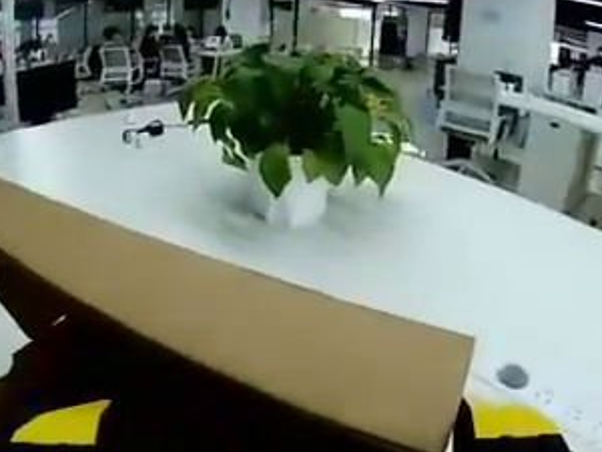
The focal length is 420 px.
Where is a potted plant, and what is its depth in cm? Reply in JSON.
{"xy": [310, 119], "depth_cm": 58.9}
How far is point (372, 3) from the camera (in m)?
5.65
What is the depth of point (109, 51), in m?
5.26
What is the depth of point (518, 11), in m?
4.16
